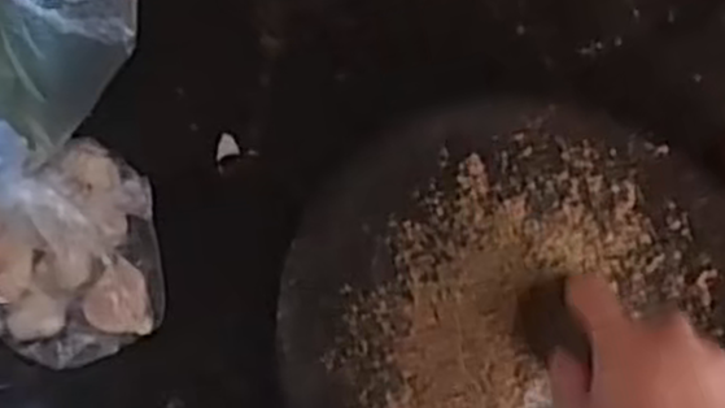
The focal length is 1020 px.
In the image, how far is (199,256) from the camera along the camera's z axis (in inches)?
25.34

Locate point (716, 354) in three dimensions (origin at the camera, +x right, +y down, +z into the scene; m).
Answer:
(0.170, 0.072, 0.509)

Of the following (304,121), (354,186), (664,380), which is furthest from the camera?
(304,121)

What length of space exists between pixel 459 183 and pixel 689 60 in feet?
0.720

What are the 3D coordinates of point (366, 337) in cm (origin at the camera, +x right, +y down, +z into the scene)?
(0.2, 7.6, 59.6)

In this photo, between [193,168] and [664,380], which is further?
[193,168]

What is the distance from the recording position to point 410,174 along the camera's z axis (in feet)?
2.063

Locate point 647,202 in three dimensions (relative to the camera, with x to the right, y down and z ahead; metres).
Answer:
(0.175, -0.002, 0.643)

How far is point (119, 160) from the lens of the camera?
64.0 centimetres

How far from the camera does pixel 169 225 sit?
2.113 feet

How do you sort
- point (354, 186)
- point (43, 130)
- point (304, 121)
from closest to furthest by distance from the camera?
point (43, 130) → point (354, 186) → point (304, 121)

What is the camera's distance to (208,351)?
0.631m

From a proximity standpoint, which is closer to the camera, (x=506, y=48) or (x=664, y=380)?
(x=664, y=380)

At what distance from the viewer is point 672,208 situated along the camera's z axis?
0.643 m

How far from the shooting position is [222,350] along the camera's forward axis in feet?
2.080

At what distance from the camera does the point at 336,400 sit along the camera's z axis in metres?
0.578

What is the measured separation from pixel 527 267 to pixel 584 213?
2.00 inches

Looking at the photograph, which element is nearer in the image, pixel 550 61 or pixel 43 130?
pixel 43 130

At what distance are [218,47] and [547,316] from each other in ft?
0.938

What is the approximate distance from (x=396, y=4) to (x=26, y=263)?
309mm

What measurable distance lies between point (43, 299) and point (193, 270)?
93 mm

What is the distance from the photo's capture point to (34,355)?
0.610 metres

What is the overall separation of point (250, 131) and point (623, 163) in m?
0.239
